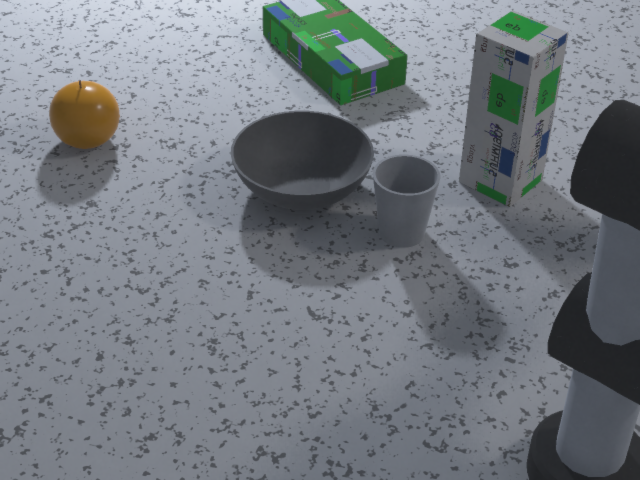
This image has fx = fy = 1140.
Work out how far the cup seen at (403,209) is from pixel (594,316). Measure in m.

0.37 m

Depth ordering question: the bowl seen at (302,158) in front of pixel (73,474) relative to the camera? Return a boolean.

false

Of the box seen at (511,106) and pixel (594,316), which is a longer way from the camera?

the box seen at (511,106)

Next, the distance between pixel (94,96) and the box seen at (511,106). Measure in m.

0.48 m

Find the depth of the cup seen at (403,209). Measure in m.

1.20 m

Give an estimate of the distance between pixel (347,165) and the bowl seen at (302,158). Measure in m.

0.06 m

